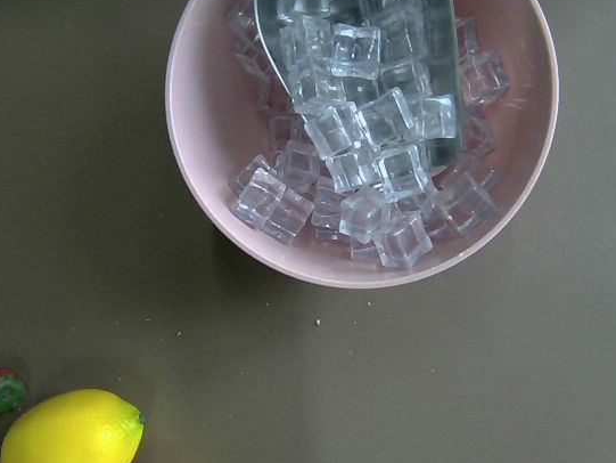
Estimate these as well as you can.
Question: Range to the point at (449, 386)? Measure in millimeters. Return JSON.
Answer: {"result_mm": 357}

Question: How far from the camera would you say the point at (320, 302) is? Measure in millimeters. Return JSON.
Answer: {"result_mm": 367}

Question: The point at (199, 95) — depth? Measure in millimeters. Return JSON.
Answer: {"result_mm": 301}

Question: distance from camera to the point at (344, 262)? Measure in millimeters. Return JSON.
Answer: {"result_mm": 308}

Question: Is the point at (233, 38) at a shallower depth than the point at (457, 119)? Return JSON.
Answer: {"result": false}

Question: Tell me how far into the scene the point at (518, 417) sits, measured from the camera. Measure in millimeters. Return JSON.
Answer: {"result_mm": 352}

